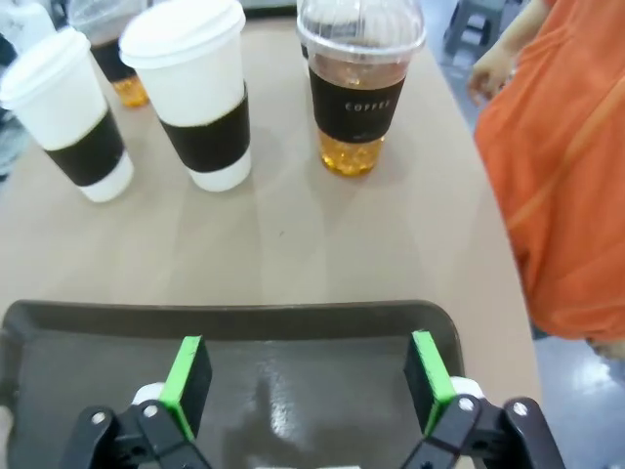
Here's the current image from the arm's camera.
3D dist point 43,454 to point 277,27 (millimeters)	611
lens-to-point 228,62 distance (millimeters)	212
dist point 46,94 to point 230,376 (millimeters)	252
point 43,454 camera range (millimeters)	197
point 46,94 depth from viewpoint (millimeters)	191
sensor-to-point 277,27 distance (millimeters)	479
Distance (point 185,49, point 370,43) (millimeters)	113
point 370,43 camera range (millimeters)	196
